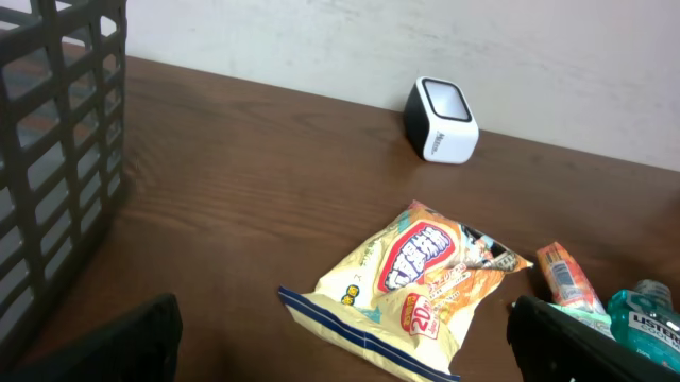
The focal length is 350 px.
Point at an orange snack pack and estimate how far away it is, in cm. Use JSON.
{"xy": [572, 290], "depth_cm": 31.5}
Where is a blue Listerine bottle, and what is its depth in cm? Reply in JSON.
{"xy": [645, 323], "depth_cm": 31.1}
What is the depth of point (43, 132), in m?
0.155
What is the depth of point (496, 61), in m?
0.594
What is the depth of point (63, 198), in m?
0.184
